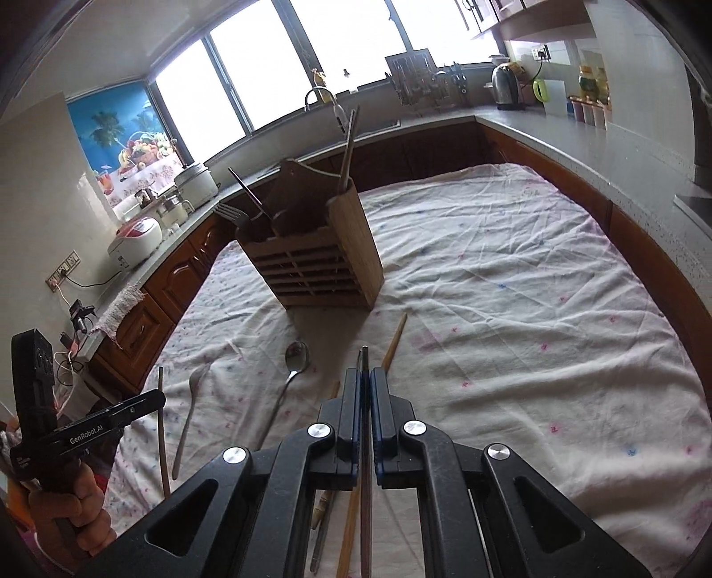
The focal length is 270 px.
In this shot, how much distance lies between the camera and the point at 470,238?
36.5cm

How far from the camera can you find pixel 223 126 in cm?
167.7

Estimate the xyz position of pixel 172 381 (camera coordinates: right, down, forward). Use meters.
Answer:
(-0.318, 0.128, 0.367)

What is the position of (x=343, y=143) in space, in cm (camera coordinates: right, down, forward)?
(-9.3, -81.9, 121.4)

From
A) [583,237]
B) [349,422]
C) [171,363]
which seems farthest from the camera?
[171,363]

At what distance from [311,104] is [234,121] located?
0.724 metres

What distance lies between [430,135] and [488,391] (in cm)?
119.3

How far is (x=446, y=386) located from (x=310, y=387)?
138 millimetres

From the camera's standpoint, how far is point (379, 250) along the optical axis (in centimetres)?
42.1

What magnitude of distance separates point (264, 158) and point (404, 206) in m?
1.717

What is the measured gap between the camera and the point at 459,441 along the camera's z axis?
186mm

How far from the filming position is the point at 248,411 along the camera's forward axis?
27.8 cm

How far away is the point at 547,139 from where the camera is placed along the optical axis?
470mm

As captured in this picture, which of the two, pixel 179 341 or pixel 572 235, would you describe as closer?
pixel 572 235

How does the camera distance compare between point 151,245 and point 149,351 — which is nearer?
point 149,351

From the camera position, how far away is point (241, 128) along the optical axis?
169.4 centimetres

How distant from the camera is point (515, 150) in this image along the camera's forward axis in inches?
25.77

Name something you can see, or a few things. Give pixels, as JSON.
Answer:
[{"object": "metal chopstick", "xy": [364, 355]}]
